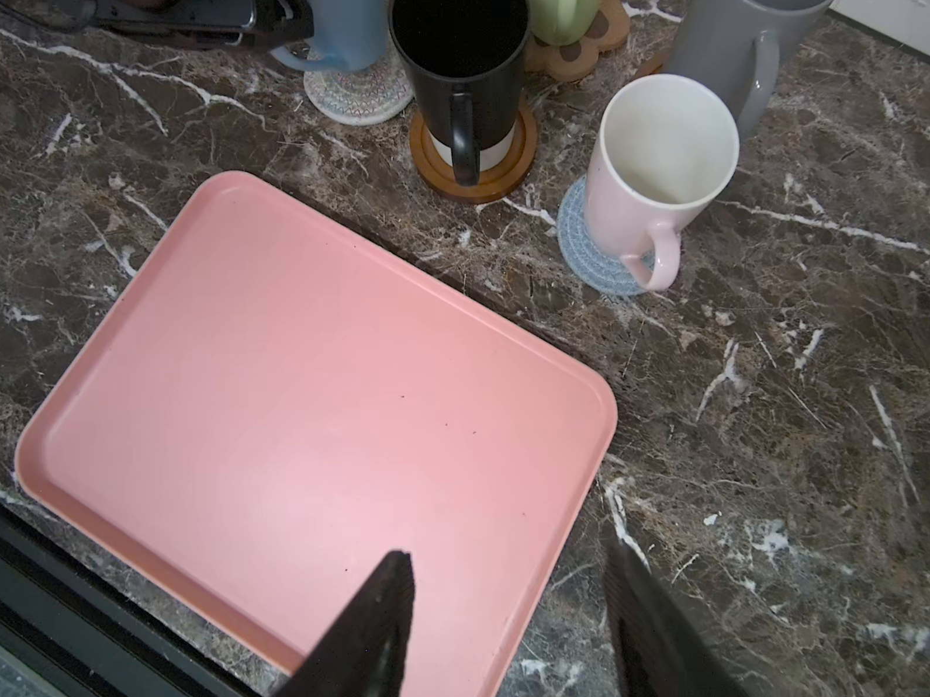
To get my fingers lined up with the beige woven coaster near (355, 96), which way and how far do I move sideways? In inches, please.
Left by 5.2 in.
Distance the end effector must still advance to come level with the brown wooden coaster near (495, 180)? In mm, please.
290 mm.
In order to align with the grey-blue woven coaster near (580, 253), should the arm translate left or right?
Right.
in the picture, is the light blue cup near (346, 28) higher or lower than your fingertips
Higher.
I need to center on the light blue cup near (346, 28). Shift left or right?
Left.
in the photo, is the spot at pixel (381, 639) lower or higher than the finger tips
Lower.
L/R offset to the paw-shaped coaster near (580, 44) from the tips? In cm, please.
Right by 6.9 cm.
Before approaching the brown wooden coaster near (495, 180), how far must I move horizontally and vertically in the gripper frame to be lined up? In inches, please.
Left by 0.3 in, up by 2.2 in.
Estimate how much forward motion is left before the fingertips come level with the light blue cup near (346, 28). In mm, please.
273 mm.
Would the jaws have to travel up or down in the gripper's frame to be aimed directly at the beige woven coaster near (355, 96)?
Up.
